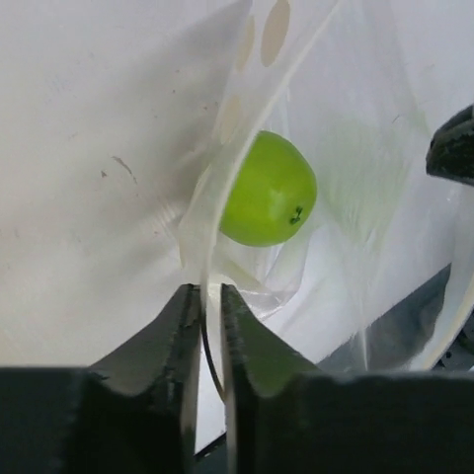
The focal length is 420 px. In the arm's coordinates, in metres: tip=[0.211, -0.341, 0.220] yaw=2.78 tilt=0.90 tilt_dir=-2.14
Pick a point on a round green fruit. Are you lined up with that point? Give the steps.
Round green fruit: pixel (272, 199)
Going straight down, the gripper lands at: (147, 269)
Error right in the picture: about 0.066 m
Error up in the picture: about 0.047 m
Picture right, in the arm's axes = (cos(yaw), sin(yaw)) = (cos(2.78), sin(2.78)) = (-0.935, 0.354)
Picture up, in the arm's axes = (-sin(yaw), cos(yaw)) = (-0.354, -0.935)
Move = error right * picture right + error up * picture up = 0.066 * (-0.935, 0.354) + 0.047 * (-0.354, -0.935) = (-0.078, -0.021) m
New position = tip + move = (0.211, -0.341) + (-0.078, -0.021) = (0.133, -0.362) m
Length of the move = sqrt((-0.078)^2 + (-0.021)^2) = 0.081 m
Lined up (within 0.02 m)? 0.081 >= 0.02, so no
